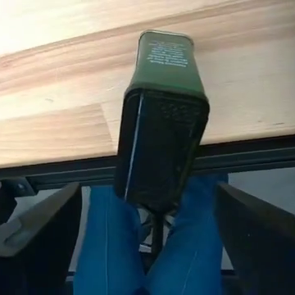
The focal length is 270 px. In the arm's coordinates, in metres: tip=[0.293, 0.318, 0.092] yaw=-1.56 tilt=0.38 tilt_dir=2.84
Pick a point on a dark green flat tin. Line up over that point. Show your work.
Dark green flat tin: pixel (160, 115)
Spot straight below the gripper: (152, 179)
Offset right in the image ~ 0.000 m
Offset up in the image ~ 0.031 m
Image right, in the arm's axes = (cos(yaw), sin(yaw)) = (cos(-1.56), sin(-1.56)) = (0.011, -1.000)
Image up, in the arm's axes = (-sin(yaw), cos(yaw)) = (1.000, 0.011)
Move = offset right * image right + offset up * image up = 0.000 * (0.011, -1.000) + 0.031 * (1.000, 0.011) = (0.031, 0.000) m
Target = tip + move = (0.293, 0.318) + (0.031, 0.000) = (0.324, 0.318) m
Length of the move = sqrt(0.031**2 + 0.000**2) = 0.031 m
Lined up already (within 0.02 m)? 0.031 >= 0.02, so no
